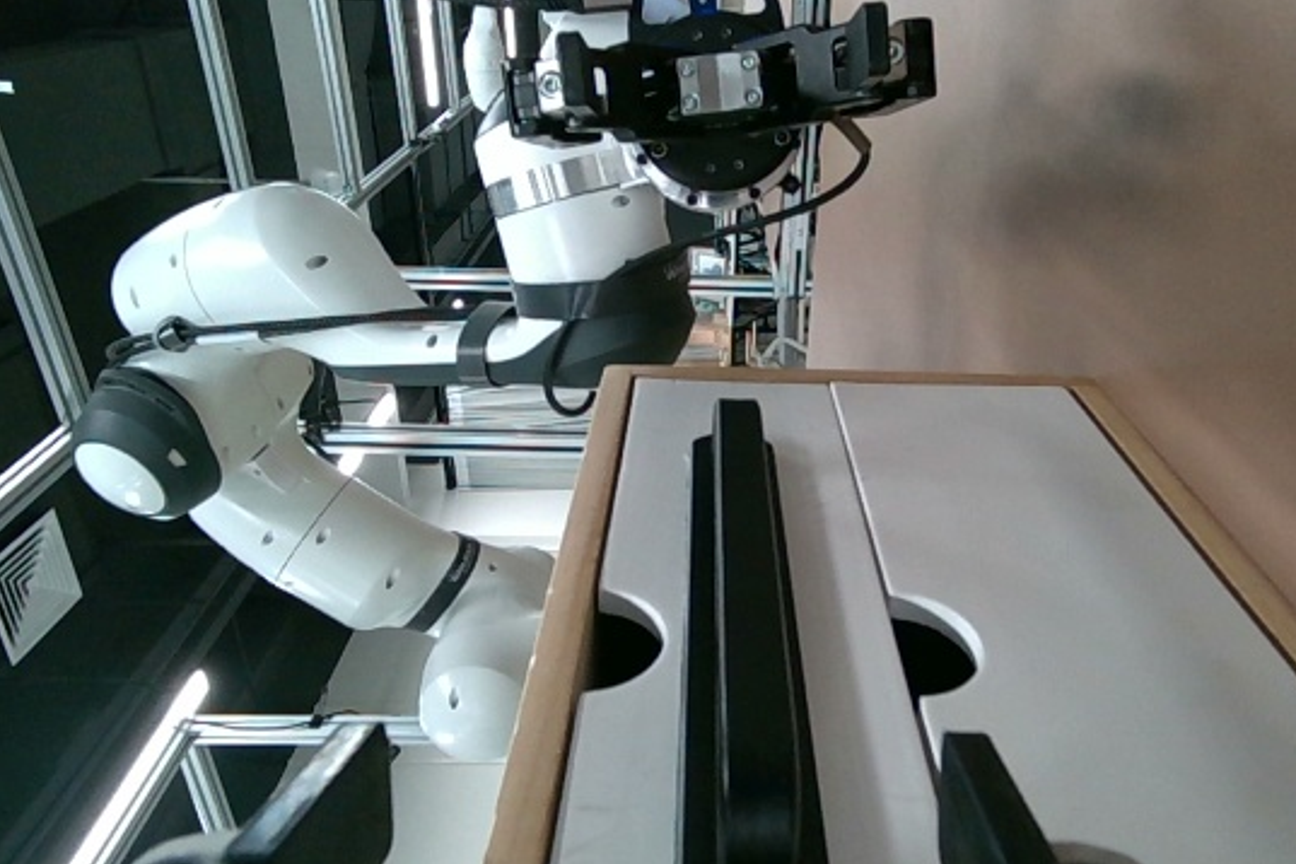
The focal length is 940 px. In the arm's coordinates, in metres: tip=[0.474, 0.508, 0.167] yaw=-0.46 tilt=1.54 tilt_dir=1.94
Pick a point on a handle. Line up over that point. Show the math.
Handle: pixel (742, 672)
Where the gripper would land: right of the picture
Offset right in the picture ≈ -0.022 m
Offset up in the picture ≈ 0.022 m
Picture right, in the arm's axes = (cos(yaw), sin(yaw)) = (cos(-0.46), sin(-0.46)) = (0.896, -0.444)
Picture up, in the arm's axes = (-sin(yaw), cos(yaw)) = (0.444, 0.896)
Move = offset right × picture right + offset up × picture up = -0.022 × (0.896, -0.444) + 0.022 × (0.444, 0.896) = (-0.010, 0.029) m
New position = tip + move = (0.474, 0.508) + (-0.010, 0.029) = (0.464, 0.537) m
Length of the move = √((-0.010)² + 0.029²) = 0.031 m
Already lined up (within 0.02 m)? 0.031 ≥ 0.02, so no
